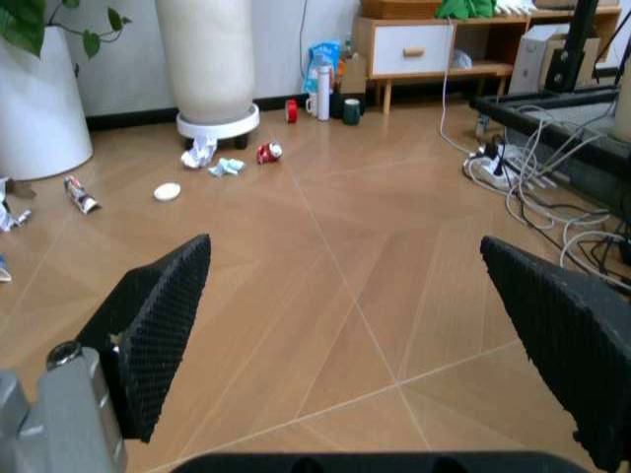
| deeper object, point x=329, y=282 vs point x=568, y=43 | Point x=568, y=43. |
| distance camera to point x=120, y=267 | 87.7 cm. |
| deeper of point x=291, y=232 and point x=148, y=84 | Point x=148, y=84. |
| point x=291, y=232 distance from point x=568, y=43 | 156.0 cm. |
